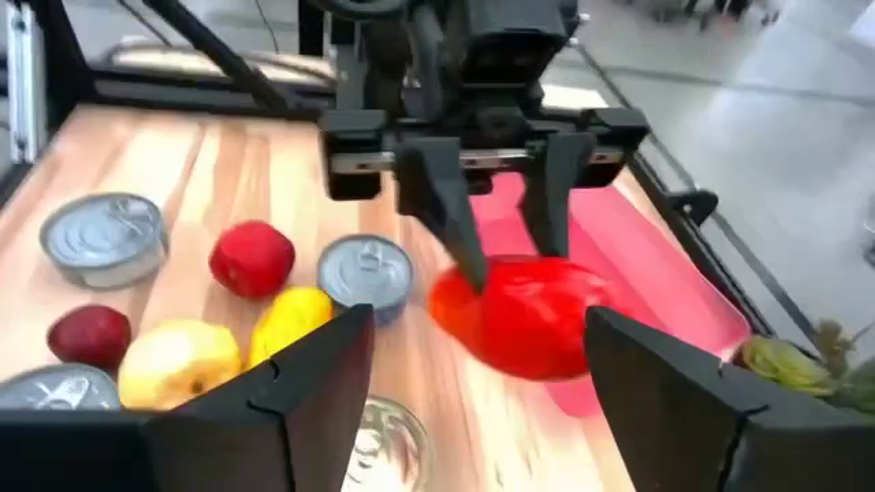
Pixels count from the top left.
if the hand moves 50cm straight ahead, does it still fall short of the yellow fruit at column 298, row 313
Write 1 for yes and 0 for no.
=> 0
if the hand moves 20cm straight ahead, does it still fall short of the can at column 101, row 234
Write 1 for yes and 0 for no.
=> 1
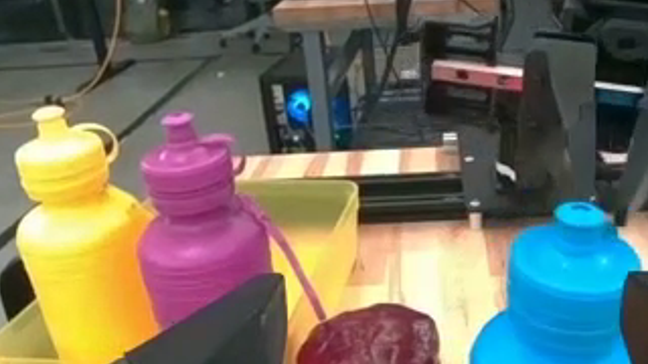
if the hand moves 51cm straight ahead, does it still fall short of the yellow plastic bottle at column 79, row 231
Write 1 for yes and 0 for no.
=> 0
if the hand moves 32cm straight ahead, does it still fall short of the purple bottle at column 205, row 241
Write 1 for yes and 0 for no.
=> 0
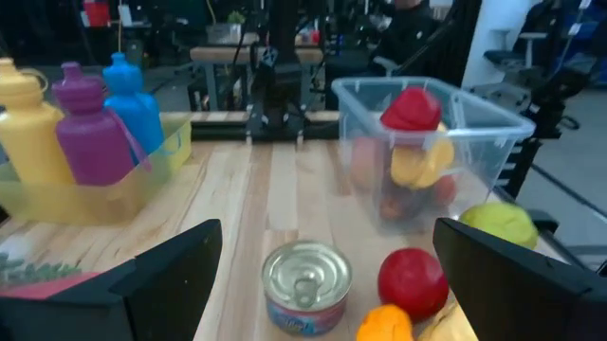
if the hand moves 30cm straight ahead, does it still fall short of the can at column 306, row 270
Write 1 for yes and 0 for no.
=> 0
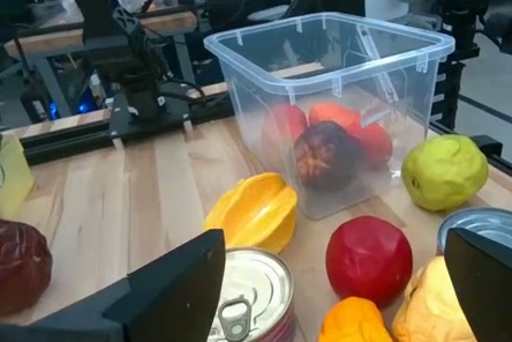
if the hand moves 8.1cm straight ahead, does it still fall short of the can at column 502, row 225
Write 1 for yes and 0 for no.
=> 1
